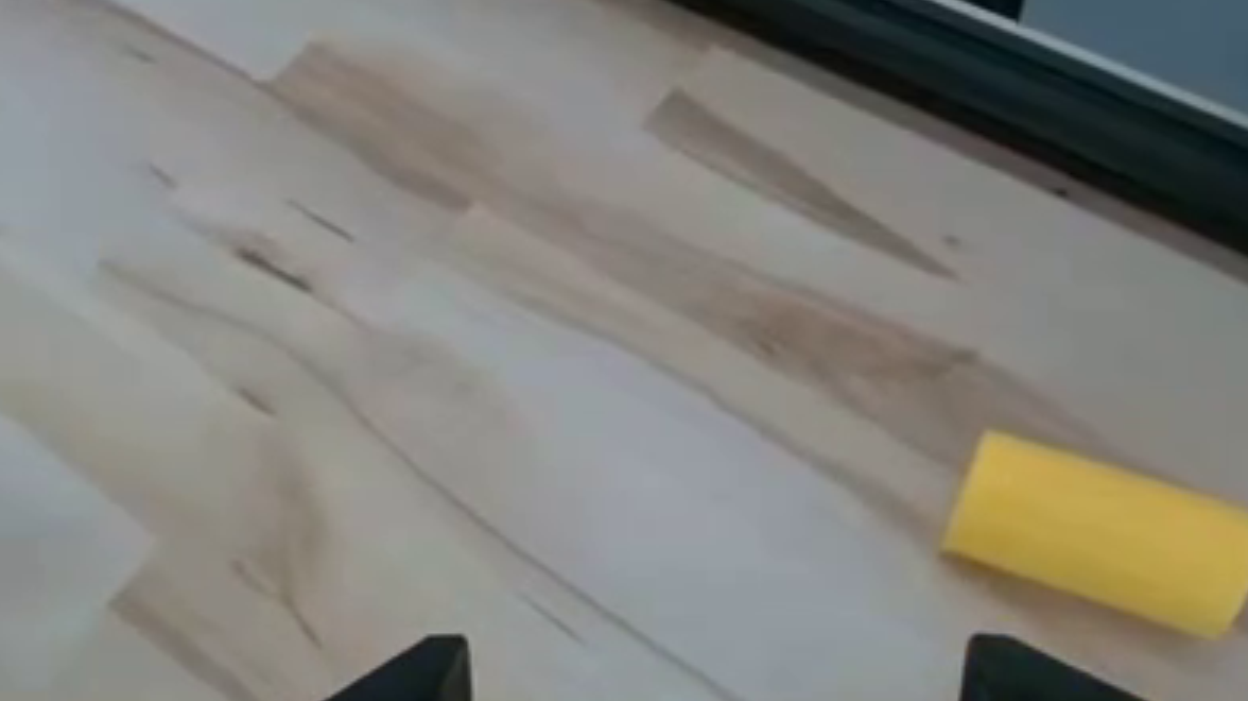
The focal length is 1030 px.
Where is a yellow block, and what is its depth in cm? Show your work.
Position in the image: (1106, 533)
Edge pixels: (1086, 601), (1129, 468)
Apparent size = √((1129 - 1086)² + (601 - 468)²) = 140 px
Real size ≈ 3.2 cm
Distance = focal length × real size / apparent size = 1030 × 3.2 / 140 = 23.5 cm
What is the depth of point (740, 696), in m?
0.240
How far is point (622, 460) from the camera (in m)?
0.269
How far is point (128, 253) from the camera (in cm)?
31.5
